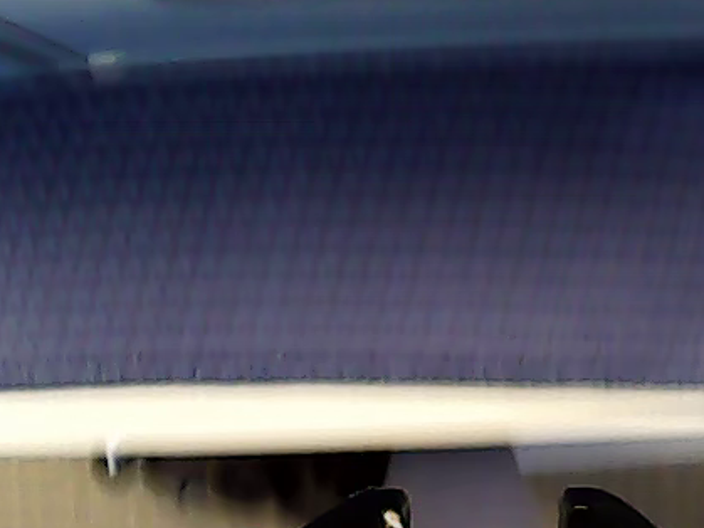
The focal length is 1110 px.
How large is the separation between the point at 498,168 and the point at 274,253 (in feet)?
0.17

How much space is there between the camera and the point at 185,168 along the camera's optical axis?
0.802ft

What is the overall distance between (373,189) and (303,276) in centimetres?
2.5

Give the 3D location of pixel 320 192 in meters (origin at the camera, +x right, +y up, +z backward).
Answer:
(-0.007, 0.016, -0.243)

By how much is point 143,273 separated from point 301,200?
39 millimetres

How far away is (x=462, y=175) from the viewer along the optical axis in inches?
9.43

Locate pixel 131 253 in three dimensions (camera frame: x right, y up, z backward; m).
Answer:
(-0.049, 0.002, -0.248)

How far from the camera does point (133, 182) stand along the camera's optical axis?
0.25 metres

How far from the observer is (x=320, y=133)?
24.1cm

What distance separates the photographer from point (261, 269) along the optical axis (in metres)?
0.25

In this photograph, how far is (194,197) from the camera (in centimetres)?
24.5

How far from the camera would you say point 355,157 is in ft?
0.79

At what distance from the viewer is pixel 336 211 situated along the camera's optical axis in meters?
0.24

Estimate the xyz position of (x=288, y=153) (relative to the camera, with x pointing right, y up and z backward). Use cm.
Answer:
(-1.4, 2.4, -24.2)

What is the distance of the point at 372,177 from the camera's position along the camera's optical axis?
24.1 centimetres
